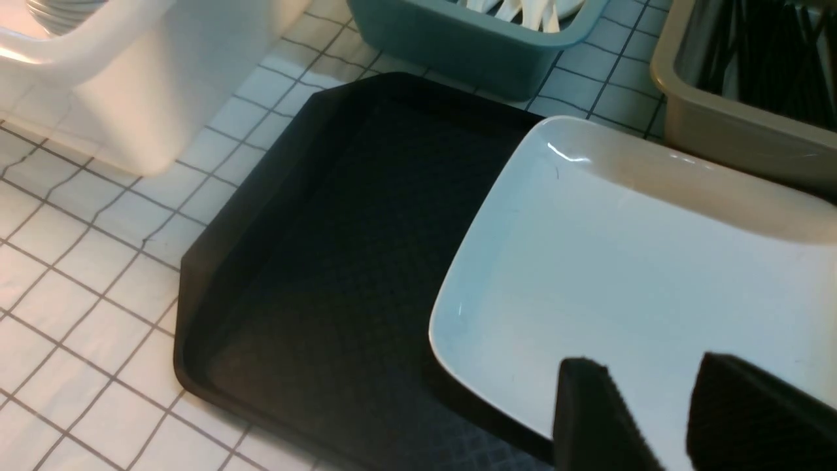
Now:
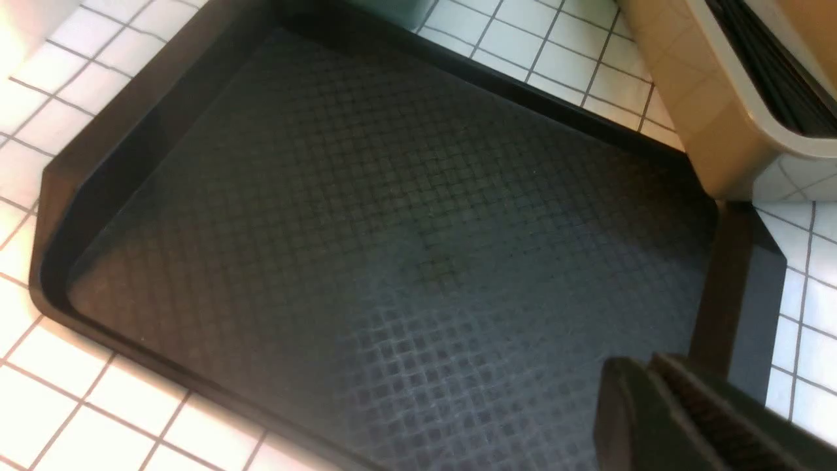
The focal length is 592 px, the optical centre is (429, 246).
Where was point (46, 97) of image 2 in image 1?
[205, 175]
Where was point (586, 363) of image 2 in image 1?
hidden
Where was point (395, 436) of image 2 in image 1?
out of view
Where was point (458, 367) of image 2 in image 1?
hidden
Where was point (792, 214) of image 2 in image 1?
out of view
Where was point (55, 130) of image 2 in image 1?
[214, 204]
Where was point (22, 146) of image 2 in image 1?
[187, 219]
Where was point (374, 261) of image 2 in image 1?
hidden
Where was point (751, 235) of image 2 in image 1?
out of view
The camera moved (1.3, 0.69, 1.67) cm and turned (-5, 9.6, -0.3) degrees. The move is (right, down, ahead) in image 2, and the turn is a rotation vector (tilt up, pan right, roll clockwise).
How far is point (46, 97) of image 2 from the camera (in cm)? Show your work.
Match in image 1: (205, 175)
Lens distortion: small
Without the rotation = (205, 175) rotated by (5, -9.6, 0.3) degrees = (79, 112)
Parallax in x = 79 − 46 = 33 px
Pixels from centre = 79 − 429 = -350 px
Depth = (focal length × move right − pixels from centre × move ahead) ÷ parallax = (592 × 1.3 − (-350) × 1.67) ÷ 33 = (769.6 − (-584.5)) ÷ 33 = 1354.1 ÷ 33 = 41.0 cm
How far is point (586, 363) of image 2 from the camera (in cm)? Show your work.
Match in image 1: hidden, so can't triangulate
Depth ≈ 36.8 cm
